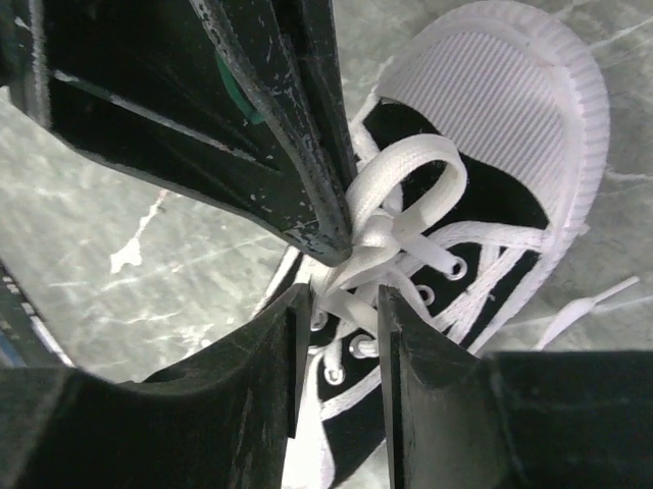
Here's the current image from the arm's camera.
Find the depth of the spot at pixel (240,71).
8.0 centimetres

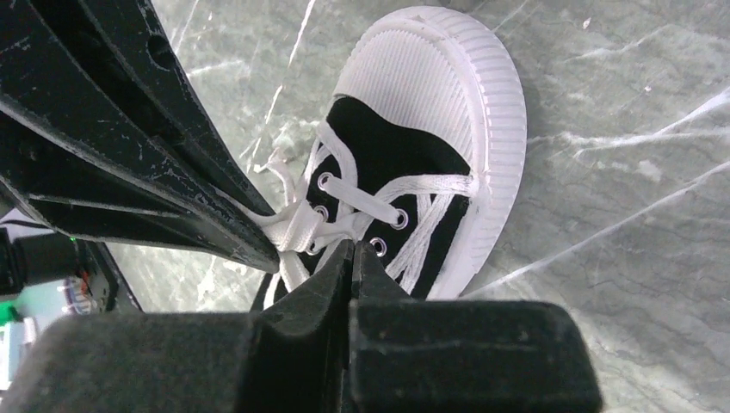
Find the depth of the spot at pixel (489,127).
13.8 centimetres

